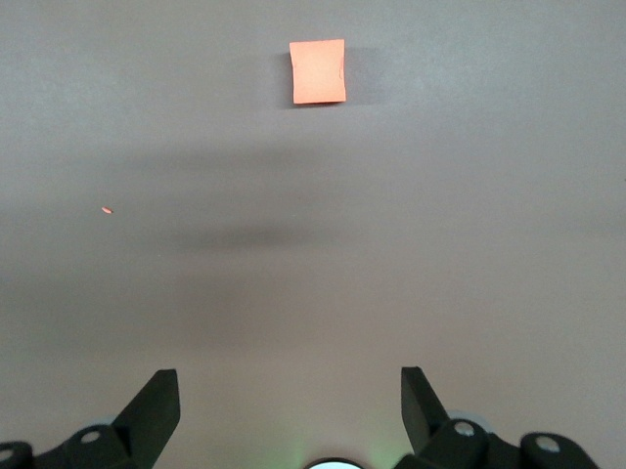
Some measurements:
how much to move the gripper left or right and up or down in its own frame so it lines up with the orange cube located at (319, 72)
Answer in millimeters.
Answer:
18 millimeters right, then 208 millimeters up
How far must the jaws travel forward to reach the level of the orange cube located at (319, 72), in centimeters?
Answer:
27.3 centimeters
